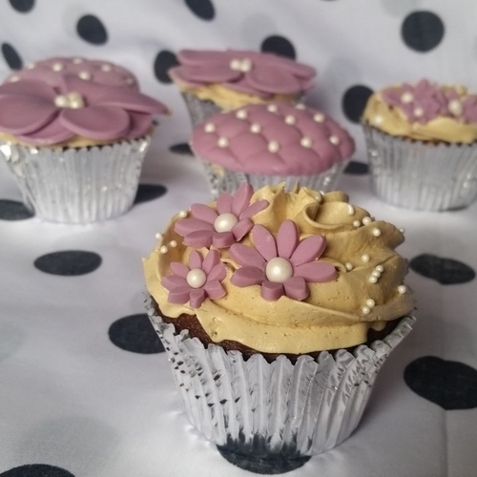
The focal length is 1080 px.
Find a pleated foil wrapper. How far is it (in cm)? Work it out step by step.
Pixel: (274, 392)
Edge pixels: (178, 388), (367, 398)
Apparent size = sqrt((367 - 178)**2 + (398 - 388)**2) = 189 px
True size ~ 5.4 cm
Distance = focal length * true size / apparent size = 1080 * 5.4 / 189 = 30.9 cm
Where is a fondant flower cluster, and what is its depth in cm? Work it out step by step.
Pixel: (254, 261)
Edge pixels: (172, 263), (336, 271)
Apparent size = sqrt((336 - 172)**2 + (271 - 263)**2) = 164 px
True size ~ 4.6 cm
Distance = focal length * true size / apparent size = 1080 * 4.6 / 164 = 30.3 cm
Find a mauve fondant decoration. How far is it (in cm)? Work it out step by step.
Pixel: (272, 140)
Edge pixels: (192, 136), (354, 144)
Apparent size = sqrt((354 - 192)**2 + (144 - 136)**2) = 162 px
True size ~ 6.6 cm
Distance = focal length * true size / apparent size = 1080 * 6.6 / 162 = 44.0 cm
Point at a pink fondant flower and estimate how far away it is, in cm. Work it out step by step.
Pixel: (243, 71)
Edge pixels: (171, 69), (312, 78)
Apparent size = sqrt((312 - 171)**2 + (78 - 69)**2) = 141 px
True size ~ 6.9 cm
Distance = focal length * true size / apparent size = 1080 * 6.9 / 141 = 52.9 cm
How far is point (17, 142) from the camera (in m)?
0.425
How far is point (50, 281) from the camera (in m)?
0.393
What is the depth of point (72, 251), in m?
0.420
